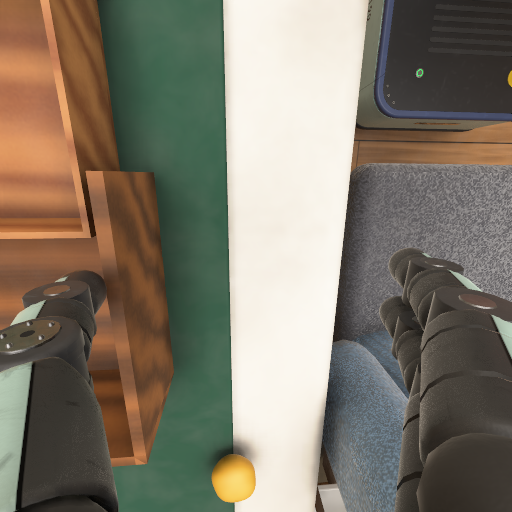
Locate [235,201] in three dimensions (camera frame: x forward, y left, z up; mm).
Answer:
(240, 19, 49)

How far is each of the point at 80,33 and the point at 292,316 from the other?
0.893 feet

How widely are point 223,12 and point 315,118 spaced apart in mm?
103

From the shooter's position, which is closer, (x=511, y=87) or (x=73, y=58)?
(x=73, y=58)

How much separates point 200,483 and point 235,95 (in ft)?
1.41

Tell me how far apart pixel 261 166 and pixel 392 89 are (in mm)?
666

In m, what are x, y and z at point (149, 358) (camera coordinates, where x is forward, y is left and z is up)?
(0.199, 0.080, -0.077)

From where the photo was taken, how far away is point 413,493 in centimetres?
6.3

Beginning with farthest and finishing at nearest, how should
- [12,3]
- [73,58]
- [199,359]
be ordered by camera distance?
[199,359] > [12,3] > [73,58]

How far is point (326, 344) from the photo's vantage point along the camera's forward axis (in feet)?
0.98

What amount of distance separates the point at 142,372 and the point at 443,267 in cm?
19.0

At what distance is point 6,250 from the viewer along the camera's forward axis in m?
0.23

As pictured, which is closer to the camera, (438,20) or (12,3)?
(12,3)

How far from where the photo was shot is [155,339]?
0.707ft

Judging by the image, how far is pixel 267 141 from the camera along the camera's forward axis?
0.23m

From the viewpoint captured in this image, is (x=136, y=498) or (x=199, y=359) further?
(x=136, y=498)

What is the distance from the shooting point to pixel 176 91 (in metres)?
0.20

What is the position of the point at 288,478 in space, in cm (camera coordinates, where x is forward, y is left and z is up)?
(35.1, -4.3, -29.4)

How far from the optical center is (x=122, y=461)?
18.8cm

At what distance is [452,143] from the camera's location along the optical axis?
0.99m

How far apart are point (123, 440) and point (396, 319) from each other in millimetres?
211

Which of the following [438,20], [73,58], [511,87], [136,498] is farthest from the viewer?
[511,87]

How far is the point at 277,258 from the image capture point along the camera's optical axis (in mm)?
260
